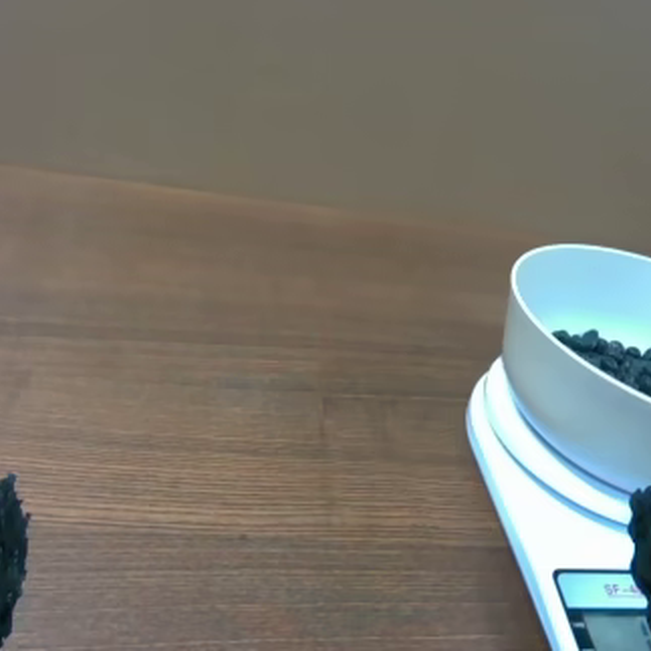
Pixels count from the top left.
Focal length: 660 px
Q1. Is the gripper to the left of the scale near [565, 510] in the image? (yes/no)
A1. Yes.

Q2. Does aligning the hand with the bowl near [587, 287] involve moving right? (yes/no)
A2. Yes.

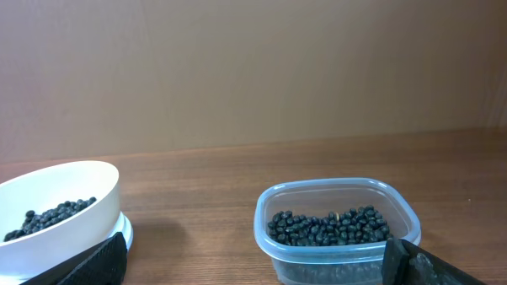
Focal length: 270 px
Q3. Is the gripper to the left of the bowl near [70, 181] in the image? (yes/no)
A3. No.

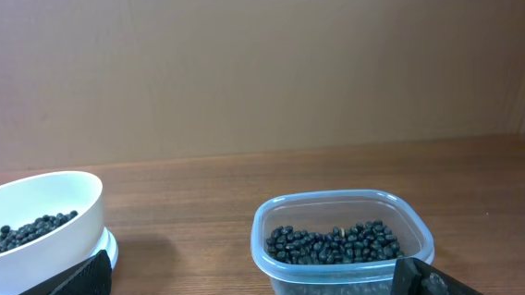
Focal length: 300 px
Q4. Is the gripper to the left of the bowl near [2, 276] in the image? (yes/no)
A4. No.

